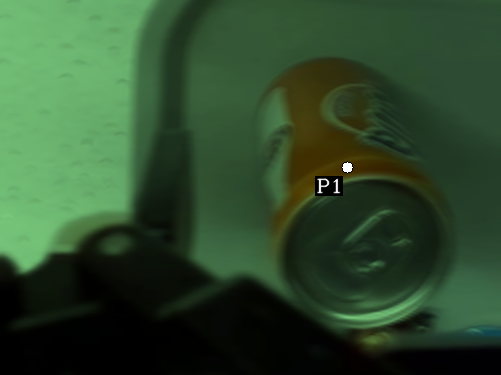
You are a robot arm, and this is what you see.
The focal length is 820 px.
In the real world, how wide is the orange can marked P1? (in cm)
approx. 5.0 centimeters
